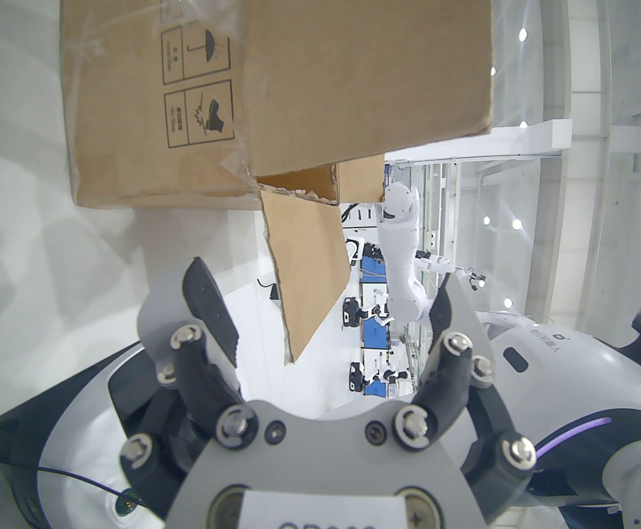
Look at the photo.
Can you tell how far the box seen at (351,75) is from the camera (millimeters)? 95 millimeters
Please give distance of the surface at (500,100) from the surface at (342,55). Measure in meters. 6.577 meters
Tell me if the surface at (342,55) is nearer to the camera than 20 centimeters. yes
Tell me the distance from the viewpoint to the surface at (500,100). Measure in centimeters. 460.1 centimeters
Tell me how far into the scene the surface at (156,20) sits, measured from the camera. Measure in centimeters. 12.9 centimeters
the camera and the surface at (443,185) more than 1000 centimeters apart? no
